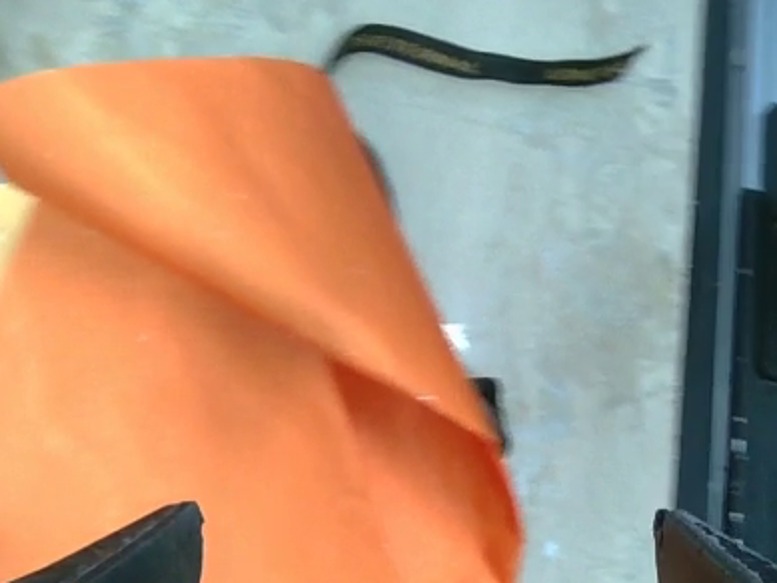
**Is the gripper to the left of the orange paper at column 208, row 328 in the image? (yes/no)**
No

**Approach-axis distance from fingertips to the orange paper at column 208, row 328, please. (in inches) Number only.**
6.8

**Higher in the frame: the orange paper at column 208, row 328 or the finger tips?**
The orange paper at column 208, row 328

